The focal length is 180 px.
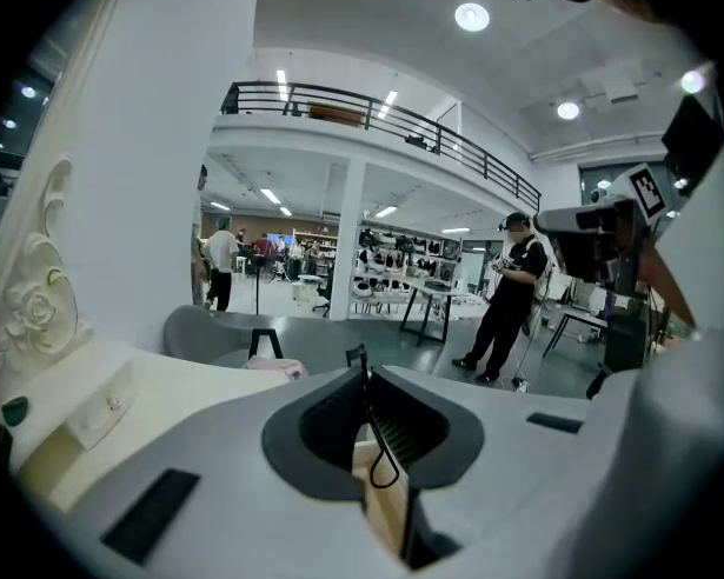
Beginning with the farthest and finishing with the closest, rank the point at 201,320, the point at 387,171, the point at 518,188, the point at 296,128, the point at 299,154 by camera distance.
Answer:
the point at 518,188 → the point at 387,171 → the point at 299,154 → the point at 296,128 → the point at 201,320

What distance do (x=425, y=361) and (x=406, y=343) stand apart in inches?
16.42

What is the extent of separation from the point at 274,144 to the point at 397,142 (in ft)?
5.620

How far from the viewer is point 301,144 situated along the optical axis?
1.872 m

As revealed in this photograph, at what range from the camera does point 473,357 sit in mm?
1689

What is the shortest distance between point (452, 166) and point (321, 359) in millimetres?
3414

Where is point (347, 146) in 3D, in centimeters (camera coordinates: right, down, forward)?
(-20.0, -196.6, 202.1)

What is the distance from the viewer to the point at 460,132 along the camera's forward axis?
8.725 feet

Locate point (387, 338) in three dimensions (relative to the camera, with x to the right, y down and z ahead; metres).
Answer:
(0.338, 0.643, 2.276)

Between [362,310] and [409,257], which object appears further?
[362,310]

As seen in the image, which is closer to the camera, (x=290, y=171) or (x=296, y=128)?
(x=296, y=128)

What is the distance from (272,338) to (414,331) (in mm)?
2109

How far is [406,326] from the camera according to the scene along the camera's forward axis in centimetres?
273.8

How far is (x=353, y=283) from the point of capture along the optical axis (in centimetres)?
283.8

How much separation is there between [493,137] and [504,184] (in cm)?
127.2

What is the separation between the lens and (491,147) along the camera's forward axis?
9.557ft

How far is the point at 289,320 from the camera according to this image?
244.2 cm

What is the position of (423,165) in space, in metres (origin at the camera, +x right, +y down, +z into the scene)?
(0.969, -1.962, 2.359)

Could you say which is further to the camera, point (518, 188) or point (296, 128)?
point (518, 188)

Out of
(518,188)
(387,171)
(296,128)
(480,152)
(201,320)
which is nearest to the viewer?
(201,320)

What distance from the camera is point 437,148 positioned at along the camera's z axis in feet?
8.351

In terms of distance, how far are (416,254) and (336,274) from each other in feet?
4.398

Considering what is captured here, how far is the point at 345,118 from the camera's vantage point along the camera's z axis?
2.054 metres
